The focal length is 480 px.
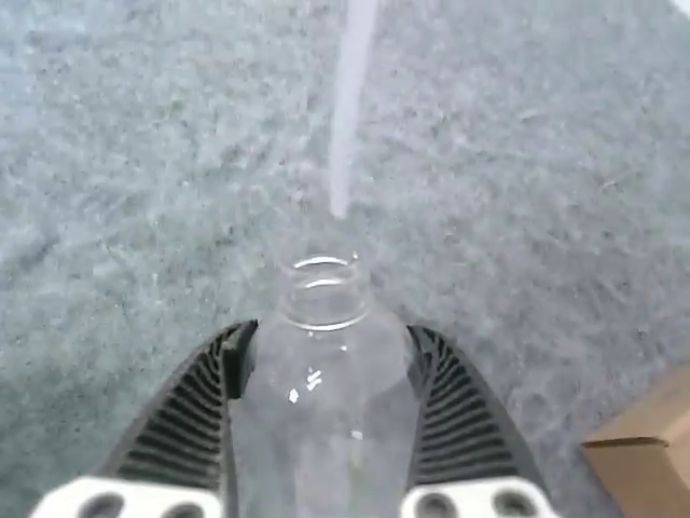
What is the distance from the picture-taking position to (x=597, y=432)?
8.54 inches

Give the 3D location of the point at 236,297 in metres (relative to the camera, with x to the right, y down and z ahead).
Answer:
(-0.053, 0.017, 0.217)

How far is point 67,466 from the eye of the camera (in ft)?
0.60

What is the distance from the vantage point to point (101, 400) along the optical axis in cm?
19.4

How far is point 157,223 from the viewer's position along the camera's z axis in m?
0.22

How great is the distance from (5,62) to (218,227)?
145mm

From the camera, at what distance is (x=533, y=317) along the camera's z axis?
23.5cm

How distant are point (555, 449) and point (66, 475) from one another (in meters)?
0.20

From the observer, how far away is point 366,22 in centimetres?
29.1

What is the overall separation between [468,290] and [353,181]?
79 mm

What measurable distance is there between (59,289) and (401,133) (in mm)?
180

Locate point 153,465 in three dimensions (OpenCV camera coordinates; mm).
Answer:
(-34, 35, 84)

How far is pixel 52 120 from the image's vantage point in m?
0.24

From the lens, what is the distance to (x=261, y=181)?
24.0 cm

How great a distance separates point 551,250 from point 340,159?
0.389ft

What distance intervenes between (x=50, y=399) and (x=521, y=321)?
205 mm

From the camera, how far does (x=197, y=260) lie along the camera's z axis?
22.0 cm

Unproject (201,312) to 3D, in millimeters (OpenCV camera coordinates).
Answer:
(-67, 23, 212)
